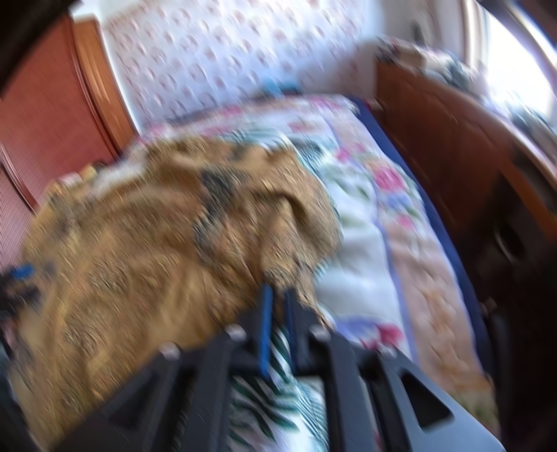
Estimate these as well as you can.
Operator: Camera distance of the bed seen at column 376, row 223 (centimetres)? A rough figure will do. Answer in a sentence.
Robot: The distance from the camera to the bed seen at column 376, row 223 is 46 cm.
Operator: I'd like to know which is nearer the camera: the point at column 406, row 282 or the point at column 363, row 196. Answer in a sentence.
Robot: Of the point at column 406, row 282 and the point at column 363, row 196, nearest the camera position is the point at column 406, row 282.
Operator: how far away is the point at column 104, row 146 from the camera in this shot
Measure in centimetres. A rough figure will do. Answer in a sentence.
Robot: The camera is separated from the point at column 104, row 146 by 96 cm.
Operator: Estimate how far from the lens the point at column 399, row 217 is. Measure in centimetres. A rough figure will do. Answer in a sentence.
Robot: The distance from the camera to the point at column 399, row 217 is 46 cm.
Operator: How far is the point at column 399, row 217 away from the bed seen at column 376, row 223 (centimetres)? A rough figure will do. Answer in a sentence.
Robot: The 3D distance between the point at column 399, row 217 and the bed seen at column 376, row 223 comes to 7 cm.
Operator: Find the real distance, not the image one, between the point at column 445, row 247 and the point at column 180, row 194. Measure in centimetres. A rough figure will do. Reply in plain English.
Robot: Straight-line distance, the point at column 445, row 247 to the point at column 180, row 194: 52 cm.
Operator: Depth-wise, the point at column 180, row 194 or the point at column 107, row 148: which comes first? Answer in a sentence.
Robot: Of the point at column 180, row 194 and the point at column 107, row 148, the lower depth value goes to the point at column 180, row 194.
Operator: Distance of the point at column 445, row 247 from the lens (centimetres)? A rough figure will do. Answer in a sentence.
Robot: From the viewpoint of this photo, the point at column 445, row 247 is 39 cm away.
